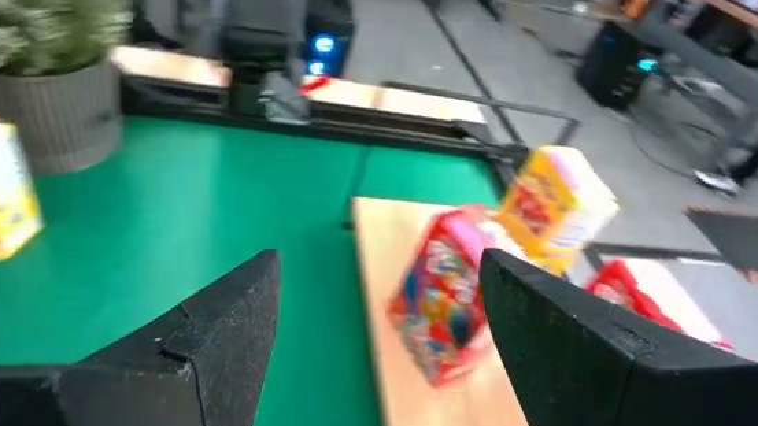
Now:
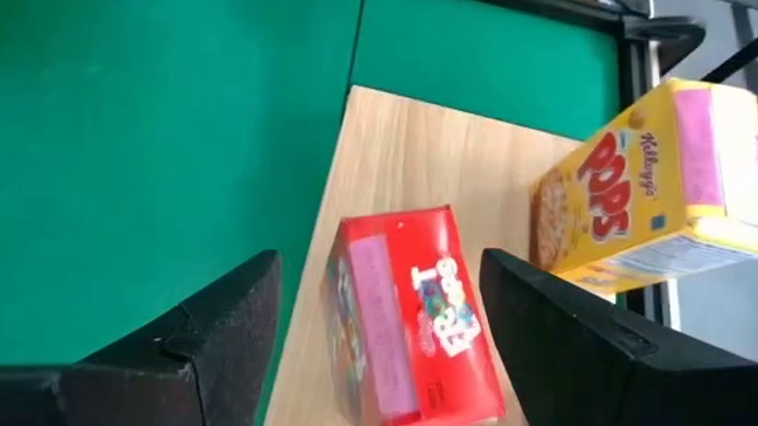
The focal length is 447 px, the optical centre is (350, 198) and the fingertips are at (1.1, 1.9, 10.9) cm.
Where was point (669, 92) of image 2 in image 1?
[543, 154]
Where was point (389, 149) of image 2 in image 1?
[392, 236]
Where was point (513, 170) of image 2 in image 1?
[474, 226]
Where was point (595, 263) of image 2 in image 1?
[541, 249]
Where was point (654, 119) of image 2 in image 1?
[540, 169]
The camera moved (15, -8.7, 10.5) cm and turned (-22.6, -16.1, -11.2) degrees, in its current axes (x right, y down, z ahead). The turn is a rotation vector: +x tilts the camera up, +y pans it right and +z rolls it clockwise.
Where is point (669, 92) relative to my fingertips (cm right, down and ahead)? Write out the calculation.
Same point in image 1: (543, 154)
Lens distortion: small
Corrected for the turn = (543, 154) rotated by (22.6, 16.1, 11.2) degrees = (785, -3)
Shift in x = 785 - 669 = 116 px
Pixels from centre = 785 - 350 = 435 px
Depth = (focal length * move right - pixels from centre * move ahead) / shift = (447 * 15 - 435 * 10.5) / 116 = (6705 - 4567.5) / 116 = 2137.5 / 116 = 18.4 cm
Right of the camera ~ 13.3 cm
Down from the camera ~ -4.4 cm
Offset = (right, down, depth) - fingertips = (13.3, -4.4, 18.4) - (1.1, 1.9, 10.9) = (12.2, -6.3, 7.5) cm
Is that point where the fingertips would close? no
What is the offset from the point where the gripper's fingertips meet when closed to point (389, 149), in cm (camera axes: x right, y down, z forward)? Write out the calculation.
Same point in image 1: (392, 236)
Lens distortion: small
Corrected for the turn = (392, 236) rotated by (22.6, 16.1, 11.2) degrees = (541, 73)
Shift in x = 541 - 389 = 152 px
Pixels from centre = 541 - 350 = 191 px
Depth = (focal length * move right - pixels from centre * move ahead) / shift = (447 * 15 - 191 * 10.5) / 152 = (6705 - 2005.5) / 152 = 4699.5 / 152 = 30.9 cm
Right of the camera = (x - centre x) * depth / focal length = (389 - 350) * 30.9 / 447 = 2.7 cm
Down from the camera = (y - centre y) * depth / focal length = (149 - 198) * 30.9 / 447 = -3.4 cm
Offset = (right, down, depth) - fingertips = (2.7, -3.4, 30.9) - (1.1, 1.9, 10.9) = (1.6, -5.3, 20.0) cm
Is that point where the fingertips would close? no
